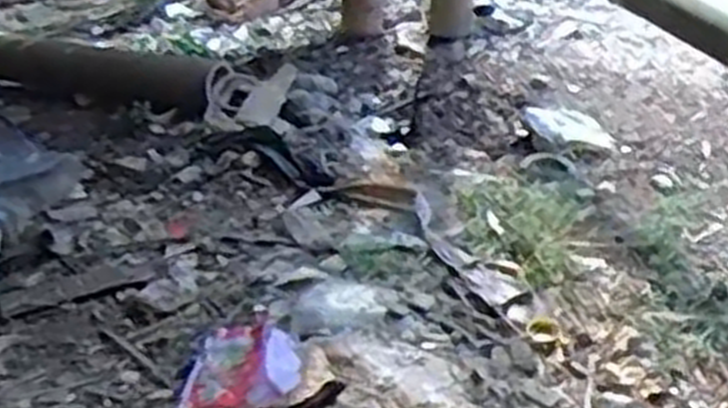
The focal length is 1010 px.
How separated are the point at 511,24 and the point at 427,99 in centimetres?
27.9

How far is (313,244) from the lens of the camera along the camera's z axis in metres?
1.115

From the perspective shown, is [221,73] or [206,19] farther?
[206,19]

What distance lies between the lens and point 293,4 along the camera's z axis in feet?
6.369

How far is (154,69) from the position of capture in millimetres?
1451

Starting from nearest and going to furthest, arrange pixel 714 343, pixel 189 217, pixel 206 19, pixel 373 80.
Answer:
1. pixel 714 343
2. pixel 189 217
3. pixel 373 80
4. pixel 206 19

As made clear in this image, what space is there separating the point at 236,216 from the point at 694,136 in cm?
62.2

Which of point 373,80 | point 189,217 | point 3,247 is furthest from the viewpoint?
point 373,80

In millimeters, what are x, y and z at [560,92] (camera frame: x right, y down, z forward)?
(290, -165, 1465)

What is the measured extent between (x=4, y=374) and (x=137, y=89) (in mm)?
607

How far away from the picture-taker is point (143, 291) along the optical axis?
1.029 metres

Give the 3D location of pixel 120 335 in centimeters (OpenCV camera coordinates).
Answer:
(-22.7, 12.3, 97.4)

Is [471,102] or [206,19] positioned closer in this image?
[471,102]

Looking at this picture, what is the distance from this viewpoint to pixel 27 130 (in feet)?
4.602

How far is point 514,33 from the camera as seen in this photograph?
5.345ft

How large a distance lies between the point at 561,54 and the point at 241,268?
0.740 meters

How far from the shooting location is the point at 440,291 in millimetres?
1029

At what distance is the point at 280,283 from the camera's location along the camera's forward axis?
3.367ft

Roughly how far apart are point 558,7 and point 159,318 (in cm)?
103.6

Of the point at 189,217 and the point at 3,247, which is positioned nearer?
the point at 3,247

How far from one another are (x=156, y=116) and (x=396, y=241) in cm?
49.2

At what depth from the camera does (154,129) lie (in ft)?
4.651

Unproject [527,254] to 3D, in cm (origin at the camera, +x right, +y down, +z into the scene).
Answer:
(17.1, 5.3, 105.2)
